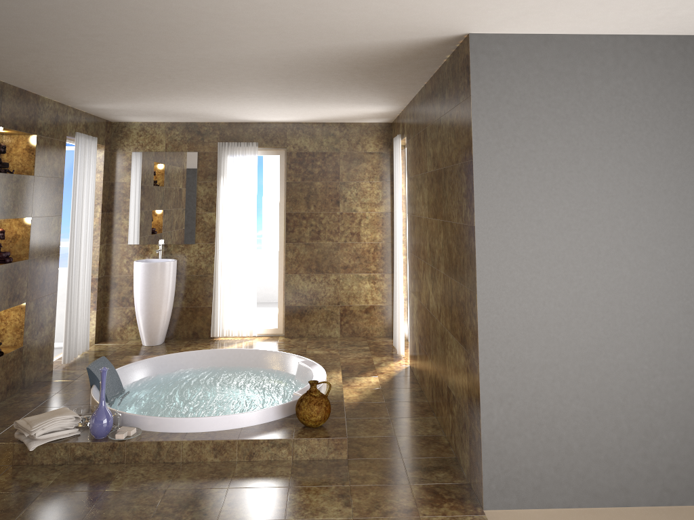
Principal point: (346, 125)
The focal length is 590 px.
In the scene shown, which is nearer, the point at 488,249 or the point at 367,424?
the point at 488,249

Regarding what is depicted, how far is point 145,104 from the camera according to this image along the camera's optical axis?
18.8ft

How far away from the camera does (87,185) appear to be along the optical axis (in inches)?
242

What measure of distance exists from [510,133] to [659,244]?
39.3 inches

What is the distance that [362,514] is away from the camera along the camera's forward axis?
2.94 m

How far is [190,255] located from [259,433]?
11.2 feet

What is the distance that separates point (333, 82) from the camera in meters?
4.66

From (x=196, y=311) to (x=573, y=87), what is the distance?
5.13 m

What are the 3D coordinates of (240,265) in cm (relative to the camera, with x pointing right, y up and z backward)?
(-123, -161, -676)

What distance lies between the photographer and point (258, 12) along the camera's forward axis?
2925 mm

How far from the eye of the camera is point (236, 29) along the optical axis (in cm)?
321

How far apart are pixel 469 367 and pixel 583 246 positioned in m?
0.92

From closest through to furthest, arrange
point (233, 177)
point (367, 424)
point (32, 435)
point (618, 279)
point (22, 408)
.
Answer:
point (618, 279), point (32, 435), point (367, 424), point (22, 408), point (233, 177)

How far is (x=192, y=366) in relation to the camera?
206 inches

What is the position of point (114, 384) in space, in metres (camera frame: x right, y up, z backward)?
(-1.81, -2.03, -4.57)

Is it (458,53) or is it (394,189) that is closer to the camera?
(458,53)

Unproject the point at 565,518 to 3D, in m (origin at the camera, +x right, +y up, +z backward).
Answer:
(1.08, -1.95, -2.90)

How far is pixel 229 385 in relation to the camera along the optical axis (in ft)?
15.5

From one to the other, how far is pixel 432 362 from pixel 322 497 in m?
1.53

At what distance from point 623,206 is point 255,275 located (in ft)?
15.1

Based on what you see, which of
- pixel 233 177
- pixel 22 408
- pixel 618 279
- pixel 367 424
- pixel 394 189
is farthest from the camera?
pixel 233 177

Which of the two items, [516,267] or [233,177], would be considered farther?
[233,177]

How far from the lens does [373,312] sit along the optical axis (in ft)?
22.3
